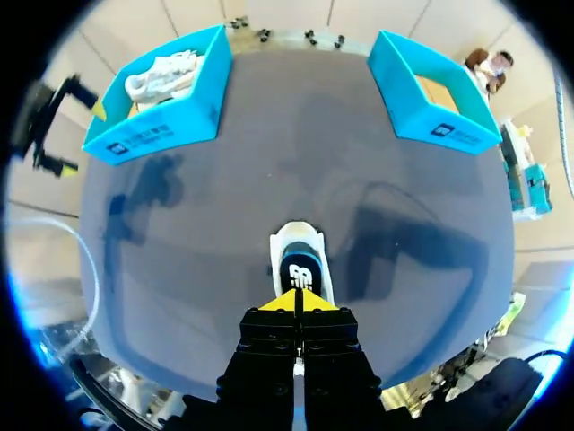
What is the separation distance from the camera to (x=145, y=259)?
1.022 feet

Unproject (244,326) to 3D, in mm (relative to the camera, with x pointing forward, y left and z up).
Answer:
(70, 24, -45)

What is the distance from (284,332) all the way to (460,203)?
54.4 centimetres

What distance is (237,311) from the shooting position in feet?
1.037

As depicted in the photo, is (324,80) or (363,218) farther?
(324,80)

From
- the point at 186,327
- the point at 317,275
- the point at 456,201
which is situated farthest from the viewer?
the point at 456,201

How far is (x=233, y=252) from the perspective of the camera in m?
0.328

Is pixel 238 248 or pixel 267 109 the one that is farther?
pixel 267 109

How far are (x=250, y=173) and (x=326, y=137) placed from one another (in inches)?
6.71

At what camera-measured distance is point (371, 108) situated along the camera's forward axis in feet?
1.247

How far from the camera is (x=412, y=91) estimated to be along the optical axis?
267 mm

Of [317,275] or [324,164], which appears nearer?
[317,275]

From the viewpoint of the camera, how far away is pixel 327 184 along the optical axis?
35.2 cm

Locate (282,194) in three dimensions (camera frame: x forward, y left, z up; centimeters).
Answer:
(34.5, 3.1, 4.9)

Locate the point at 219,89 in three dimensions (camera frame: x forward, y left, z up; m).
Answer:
(0.321, 0.182, 0.296)

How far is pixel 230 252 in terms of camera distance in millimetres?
328

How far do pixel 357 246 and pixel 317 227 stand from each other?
86mm

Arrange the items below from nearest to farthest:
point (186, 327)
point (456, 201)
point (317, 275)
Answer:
point (317, 275) < point (186, 327) < point (456, 201)

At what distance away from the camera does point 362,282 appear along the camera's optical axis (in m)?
0.337

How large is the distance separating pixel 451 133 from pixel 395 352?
543 mm

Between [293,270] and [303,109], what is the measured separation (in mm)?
335

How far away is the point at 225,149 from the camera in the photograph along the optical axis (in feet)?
1.140

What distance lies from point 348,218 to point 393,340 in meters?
0.301
